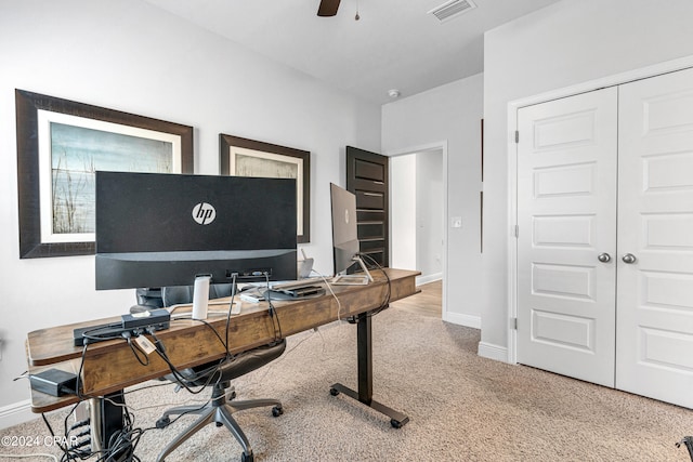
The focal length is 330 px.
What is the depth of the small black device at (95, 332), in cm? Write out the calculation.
Edges: (73, 337), (123, 329)
Physical size ≈ 14.2 cm
Size in the image = √((123 - 73)² + (337 - 329)²) = 51 px
Depth = focal length · physical size / size in the image = 330 · 14.2 / 51 = 91.9 cm
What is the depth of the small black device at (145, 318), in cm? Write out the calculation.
Edges: (121, 319), (170, 319)
Physical size ≈ 15.0 cm
Size in the image = 170 - 121 = 49 px
Depth = focal length · physical size / size in the image = 330 · 15.0 / 49 = 101.0 cm
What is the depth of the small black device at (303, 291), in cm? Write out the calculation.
Edges: (284, 294), (324, 289)
Physical size ≈ 17.5 cm
Size in the image = √((324 - 284)² + (294 - 289)²) = 40 px
Depth = focal length · physical size / size in the image = 330 · 17.5 / 40 = 144.4 cm
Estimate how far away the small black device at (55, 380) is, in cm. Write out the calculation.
Edges: (28, 376), (76, 388)
Physical size ≈ 12.1 cm
Size in the image = √((76 - 28)² + (388 - 376)²) = 49 px
Depth = focal length · physical size / size in the image = 330 · 12.1 / 49 = 81.5 cm
